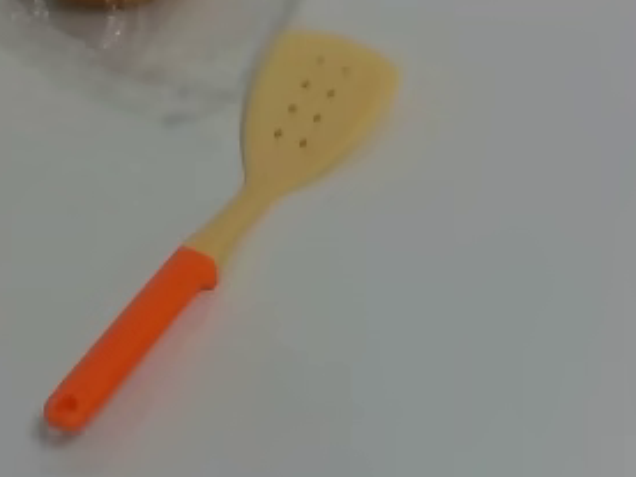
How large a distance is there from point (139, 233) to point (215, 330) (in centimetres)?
4.0

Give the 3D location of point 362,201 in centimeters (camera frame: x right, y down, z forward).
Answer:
(1.3, -1.0, 39.7)

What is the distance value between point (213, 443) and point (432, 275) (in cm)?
7.9

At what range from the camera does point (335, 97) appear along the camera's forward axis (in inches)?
16.86

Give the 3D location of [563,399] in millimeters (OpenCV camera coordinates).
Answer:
(63, 41, 354)

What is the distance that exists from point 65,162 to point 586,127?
0.503 feet

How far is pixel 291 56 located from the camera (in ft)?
1.44

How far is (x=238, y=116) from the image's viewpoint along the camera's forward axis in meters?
0.42

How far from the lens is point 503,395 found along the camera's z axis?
1.167ft

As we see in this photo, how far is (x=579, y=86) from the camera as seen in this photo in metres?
0.42

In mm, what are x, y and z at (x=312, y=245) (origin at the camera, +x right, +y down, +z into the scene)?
(-2, 2, 387)

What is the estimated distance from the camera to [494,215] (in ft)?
1.29

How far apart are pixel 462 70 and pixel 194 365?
0.432 ft

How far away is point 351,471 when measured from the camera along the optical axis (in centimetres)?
34.1

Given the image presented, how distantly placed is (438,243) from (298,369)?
0.189ft

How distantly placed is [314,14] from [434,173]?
0.07 meters

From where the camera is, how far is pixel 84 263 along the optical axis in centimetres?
38.3

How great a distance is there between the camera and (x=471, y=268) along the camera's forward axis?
38.3cm
